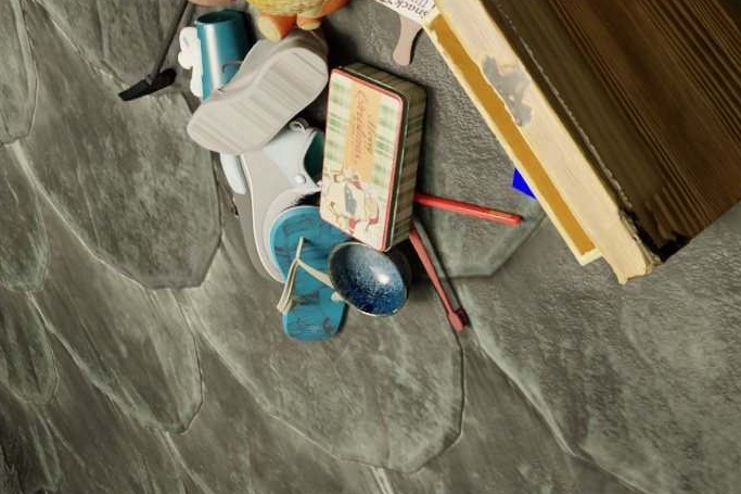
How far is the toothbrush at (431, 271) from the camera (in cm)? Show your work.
Opposite edges: (411, 225), (463, 329)
Real span parallel to the image plane: about 14.3 cm
Span in pixels = sqrt((463 - 411)^2 + (329 - 225)^2) = 116 px
Focal length: about 1000 px
Distance from the camera = focal length * real span / span in pixels = 1000 * 14.3 / 116 = 123.3 cm
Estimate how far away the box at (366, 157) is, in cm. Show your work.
Opposite edges: (380, 69), (359, 241)
Real span parallel to the image plane: about 20.3 cm
Span in pixels = sqrt((380 - 359)^2 + (241 - 69)^2) = 173 px
Distance from the camera = focal length * real span / span in pixels = 1000 * 20.3 / 173 = 117.3 cm
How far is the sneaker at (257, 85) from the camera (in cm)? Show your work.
Opposite edges: (317, 35), (212, 151)
Real span parallel to the image plane: about 19.2 cm
Span in pixels = sqrt((317 - 212)^2 + (151 - 35)^2) = 156 px
Distance from the camera = focal length * real span / span in pixels = 1000 * 19.2 / 156 = 123.1 cm
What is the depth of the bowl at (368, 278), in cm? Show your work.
Opposite edges: (327, 272), (411, 272)
Real span parallel to the image plane: about 10.7 cm
Span in pixels = 411 - 327 = 84 px
Distance from the camera = focal length * real span / span in pixels = 1000 * 10.7 / 84 = 127.4 cm
